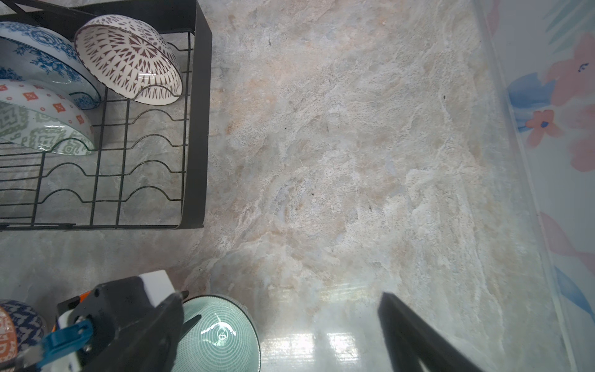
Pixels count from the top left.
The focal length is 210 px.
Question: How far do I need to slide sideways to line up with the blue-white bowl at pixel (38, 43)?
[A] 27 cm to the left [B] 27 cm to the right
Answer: A

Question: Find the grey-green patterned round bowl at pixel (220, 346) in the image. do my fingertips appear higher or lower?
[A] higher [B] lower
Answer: A

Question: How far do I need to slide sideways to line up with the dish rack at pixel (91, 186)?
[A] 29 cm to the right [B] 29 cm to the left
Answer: B

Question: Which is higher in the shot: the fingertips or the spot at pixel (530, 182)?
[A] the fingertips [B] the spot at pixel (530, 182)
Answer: B

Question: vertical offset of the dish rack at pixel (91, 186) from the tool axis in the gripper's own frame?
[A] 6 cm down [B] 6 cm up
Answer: A

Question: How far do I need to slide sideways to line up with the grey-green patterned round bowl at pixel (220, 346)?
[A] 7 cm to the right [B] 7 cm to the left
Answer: B

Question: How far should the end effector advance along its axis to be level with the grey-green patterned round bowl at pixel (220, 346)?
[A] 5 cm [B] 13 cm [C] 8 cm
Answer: C

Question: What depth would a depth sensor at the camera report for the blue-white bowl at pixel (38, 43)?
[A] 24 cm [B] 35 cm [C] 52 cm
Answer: A

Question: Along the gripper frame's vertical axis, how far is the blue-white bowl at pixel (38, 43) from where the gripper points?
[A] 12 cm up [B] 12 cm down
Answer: A

